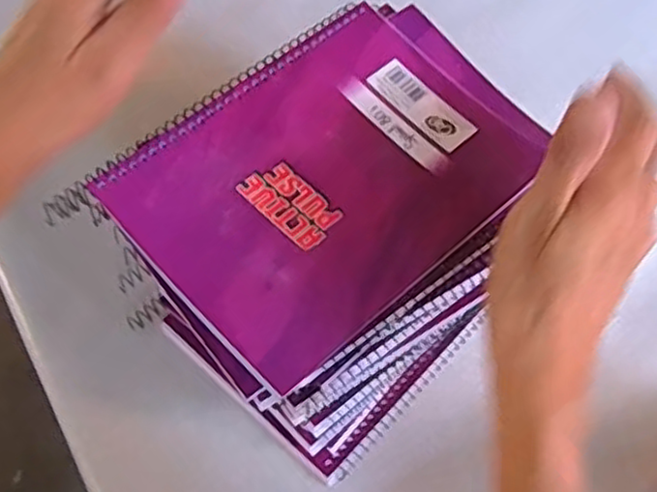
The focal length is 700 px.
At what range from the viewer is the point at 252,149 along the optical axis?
37.2 cm

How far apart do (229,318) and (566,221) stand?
15.1cm

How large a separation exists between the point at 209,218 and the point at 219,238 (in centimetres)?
1.2

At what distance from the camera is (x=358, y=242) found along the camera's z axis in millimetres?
351

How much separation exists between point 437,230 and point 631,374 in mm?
197

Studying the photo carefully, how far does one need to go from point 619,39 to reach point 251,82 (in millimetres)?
357

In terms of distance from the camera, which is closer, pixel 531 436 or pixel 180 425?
pixel 531 436

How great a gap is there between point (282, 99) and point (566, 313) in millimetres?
195

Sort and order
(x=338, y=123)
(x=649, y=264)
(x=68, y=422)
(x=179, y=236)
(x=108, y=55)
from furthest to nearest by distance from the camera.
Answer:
(x=649, y=264) → (x=68, y=422) → (x=338, y=123) → (x=179, y=236) → (x=108, y=55)

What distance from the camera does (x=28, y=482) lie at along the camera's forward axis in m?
1.233

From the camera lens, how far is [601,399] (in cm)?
45.2

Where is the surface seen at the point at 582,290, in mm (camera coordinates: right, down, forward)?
(99, 18, 279)

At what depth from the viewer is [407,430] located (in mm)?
431

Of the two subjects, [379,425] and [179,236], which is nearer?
[179,236]

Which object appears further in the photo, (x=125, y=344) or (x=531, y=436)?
(x=125, y=344)

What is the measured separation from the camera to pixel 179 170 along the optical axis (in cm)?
35.8

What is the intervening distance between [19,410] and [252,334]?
1.147 meters

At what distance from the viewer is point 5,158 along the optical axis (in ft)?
0.923

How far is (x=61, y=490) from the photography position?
123.0cm

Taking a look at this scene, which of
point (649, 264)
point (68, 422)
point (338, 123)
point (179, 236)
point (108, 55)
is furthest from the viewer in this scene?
point (649, 264)

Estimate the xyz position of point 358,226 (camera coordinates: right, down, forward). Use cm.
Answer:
(1.5, -0.9, 35.7)

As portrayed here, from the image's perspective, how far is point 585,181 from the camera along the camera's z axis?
11.36 inches

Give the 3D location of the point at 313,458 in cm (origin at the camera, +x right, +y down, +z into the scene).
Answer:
(-0.9, 12.8, 41.3)
